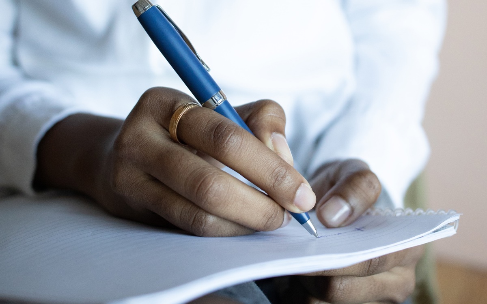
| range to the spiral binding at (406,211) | 294mm |
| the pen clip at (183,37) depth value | 275mm |
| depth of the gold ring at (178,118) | 260mm |
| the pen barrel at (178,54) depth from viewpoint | 261mm |
